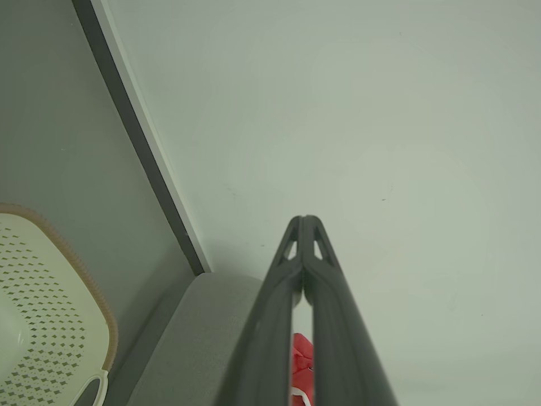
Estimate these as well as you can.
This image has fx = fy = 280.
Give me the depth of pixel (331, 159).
61.7 cm
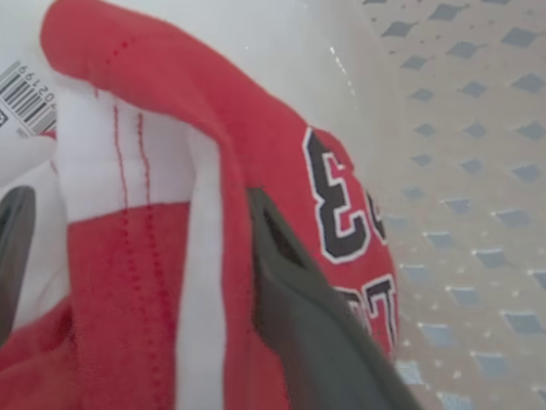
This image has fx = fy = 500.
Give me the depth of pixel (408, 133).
16.9 cm
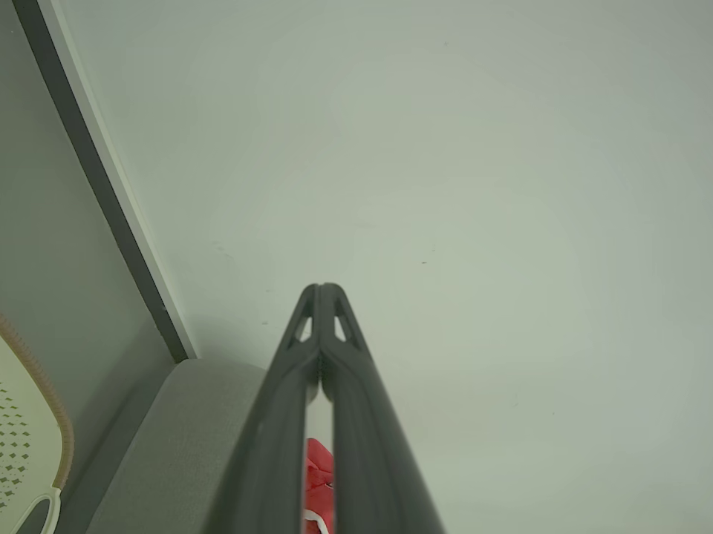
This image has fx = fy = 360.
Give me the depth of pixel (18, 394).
32.7 cm
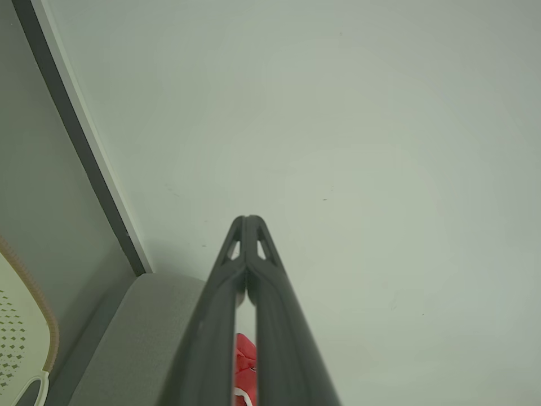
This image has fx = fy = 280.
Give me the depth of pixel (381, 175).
64.9 cm
